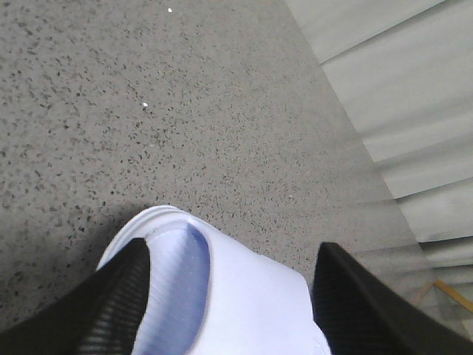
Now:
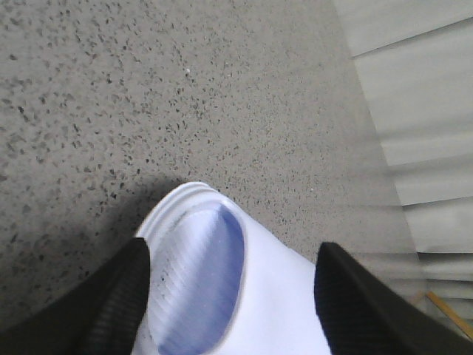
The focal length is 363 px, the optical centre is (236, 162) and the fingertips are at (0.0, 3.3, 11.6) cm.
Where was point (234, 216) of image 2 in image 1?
[200, 232]
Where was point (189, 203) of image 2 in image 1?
[150, 226]
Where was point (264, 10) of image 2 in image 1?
[219, 36]
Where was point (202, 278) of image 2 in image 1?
[177, 294]
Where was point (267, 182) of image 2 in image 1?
[240, 195]
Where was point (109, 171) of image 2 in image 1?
[75, 208]
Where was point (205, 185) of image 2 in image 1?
[170, 207]
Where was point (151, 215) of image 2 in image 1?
[113, 242]
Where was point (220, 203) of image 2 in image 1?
[185, 221]
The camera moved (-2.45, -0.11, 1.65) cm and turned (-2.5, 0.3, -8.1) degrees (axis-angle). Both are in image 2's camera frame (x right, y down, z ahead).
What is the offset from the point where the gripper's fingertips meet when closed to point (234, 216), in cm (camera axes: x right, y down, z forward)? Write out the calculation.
Match in image 1: (200, 232)
Lens distortion: small
Corrected for the turn = (200, 232) rotated by (2.5, -0.3, 8.1) degrees = (190, 210)
Disparity in x = 190 - 234 = -44 px
Pixels from centre = 190 - 236 = -46 px
Depth = (focal length * move right - pixels from centre * move ahead) / disparity = (363 * (-2.45) - (-46) * 1.65) / (-44) = (-889.35 - (-75.9)) / (-44) = -813.45 / (-44) = 18.5 cm
Right of the camera = (x - centre x) * depth / focal length = (234 - 236) * 18.5 / 363 = -0.1 cm
Down from the camera = (y - centre y) * depth / focal length = (216 - 162) * 18.5 / 363 = 2.8 cm
Offset = (right, down, depth) - fingertips = (-0.1, 2.8, 18.5) - (0.0, 3.3, 11.6) = (-0.1, -0.5, 6.9) cm
If I closed now, would that point be between the fingertips? no
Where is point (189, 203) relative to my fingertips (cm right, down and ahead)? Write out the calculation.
Match in image 1: (150, 226)
Lens distortion: small
Corrected for the turn = (150, 226) rotated by (2.5, -0.3, 8.1) degrees = (142, 197)
Disparity in x = 142 - 189 = -47 px
Pixels from centre = 142 - 236 = -94 px
Depth = (focal length * move right - pixels from centre * move ahead) / disparity = (363 * (-2.45) - (-94) * 1.65) / (-47) = (-889.35 - (-155.1)) / (-47) = -734.25 / (-47) = 15.6 cm
Right of the camera = (x - centre x) * depth / focal length = (189 - 236) * 15.6 / 363 = -2.0 cm
Down from the camera = (y - centre y) * depth / focal length = (203 - 162) * 15.6 / 363 = 1.8 cm
Offset = (right, down, depth) - fingertips = (-2.0, 1.8, 15.6) - (0.0, 3.3, 11.6) = (-2.0, -1.5, 4.0) cm
If I closed now, would that point be between the fingertips? no
